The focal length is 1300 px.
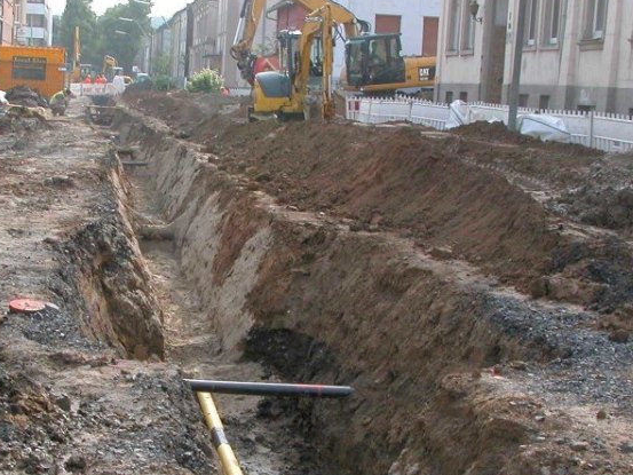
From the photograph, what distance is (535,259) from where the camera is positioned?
40.6 ft

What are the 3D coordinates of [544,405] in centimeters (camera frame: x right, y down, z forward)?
(140, 104, 815)

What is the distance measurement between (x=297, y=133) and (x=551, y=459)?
61.0 ft

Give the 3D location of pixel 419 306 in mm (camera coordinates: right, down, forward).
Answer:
(925, 625, 11904)

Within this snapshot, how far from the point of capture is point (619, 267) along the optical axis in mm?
11441

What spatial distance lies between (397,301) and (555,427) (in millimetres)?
4817

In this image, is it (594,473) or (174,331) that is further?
(174,331)

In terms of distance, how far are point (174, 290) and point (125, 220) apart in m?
1.95

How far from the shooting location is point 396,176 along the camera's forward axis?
58.3ft

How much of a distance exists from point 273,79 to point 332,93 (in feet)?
4.86

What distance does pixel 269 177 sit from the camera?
71.8 feet

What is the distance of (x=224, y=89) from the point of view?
2547 inches

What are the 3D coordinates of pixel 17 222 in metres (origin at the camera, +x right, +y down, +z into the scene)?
(-3.72, -0.19, 16.01)

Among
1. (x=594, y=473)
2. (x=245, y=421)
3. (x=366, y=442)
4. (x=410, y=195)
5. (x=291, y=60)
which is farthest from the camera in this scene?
(x=291, y=60)

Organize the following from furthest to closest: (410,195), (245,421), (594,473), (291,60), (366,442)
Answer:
(291,60), (410,195), (245,421), (366,442), (594,473)

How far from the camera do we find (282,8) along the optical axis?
210 feet

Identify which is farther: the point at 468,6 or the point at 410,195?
the point at 468,6

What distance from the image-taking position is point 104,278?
50.0 ft

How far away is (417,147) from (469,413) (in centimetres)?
1020

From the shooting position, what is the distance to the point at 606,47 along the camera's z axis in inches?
1081

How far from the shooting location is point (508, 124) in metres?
24.4

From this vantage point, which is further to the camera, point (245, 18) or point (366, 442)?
point (245, 18)

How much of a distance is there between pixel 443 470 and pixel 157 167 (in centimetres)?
2705
